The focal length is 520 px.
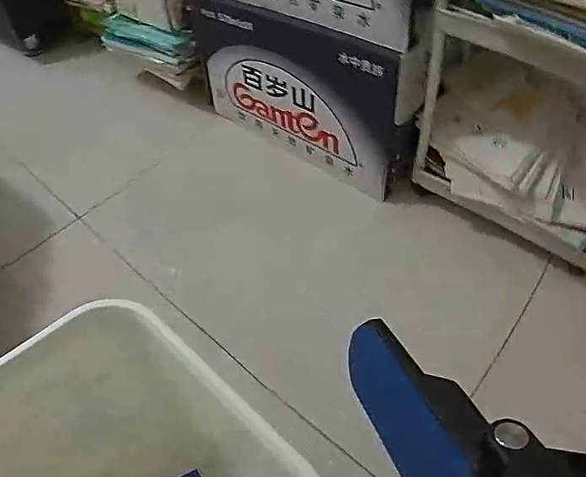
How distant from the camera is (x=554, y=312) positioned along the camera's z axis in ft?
2.101

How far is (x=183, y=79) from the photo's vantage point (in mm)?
890

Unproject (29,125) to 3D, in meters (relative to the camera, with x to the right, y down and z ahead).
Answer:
(-0.517, -0.223, 0.918)

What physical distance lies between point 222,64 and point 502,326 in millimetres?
585

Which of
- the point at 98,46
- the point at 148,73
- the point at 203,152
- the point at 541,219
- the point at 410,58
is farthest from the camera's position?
the point at 98,46

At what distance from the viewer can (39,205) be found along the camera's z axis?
0.773 m

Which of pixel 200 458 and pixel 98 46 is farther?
pixel 98 46

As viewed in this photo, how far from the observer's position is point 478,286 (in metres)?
0.673

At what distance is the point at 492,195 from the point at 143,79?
0.723 meters

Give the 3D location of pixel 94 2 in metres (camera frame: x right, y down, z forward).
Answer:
(-0.398, -0.498, 0.949)

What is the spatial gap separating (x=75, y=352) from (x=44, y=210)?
509mm

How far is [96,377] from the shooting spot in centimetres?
35.6

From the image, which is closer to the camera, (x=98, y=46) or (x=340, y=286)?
(x=340, y=286)

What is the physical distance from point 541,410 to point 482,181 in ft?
1.011

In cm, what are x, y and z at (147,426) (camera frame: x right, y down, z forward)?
(-11.7, 16.5, 41.8)

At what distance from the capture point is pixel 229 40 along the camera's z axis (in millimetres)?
760

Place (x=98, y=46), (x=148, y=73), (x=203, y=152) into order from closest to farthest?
1. (x=203, y=152)
2. (x=148, y=73)
3. (x=98, y=46)

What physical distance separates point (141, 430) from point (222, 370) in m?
0.189

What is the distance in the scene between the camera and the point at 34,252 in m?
0.706

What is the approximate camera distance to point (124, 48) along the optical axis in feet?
2.948

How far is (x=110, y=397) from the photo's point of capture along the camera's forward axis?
0.376 m

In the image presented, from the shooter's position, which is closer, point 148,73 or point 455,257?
point 455,257

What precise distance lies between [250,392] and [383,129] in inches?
14.70
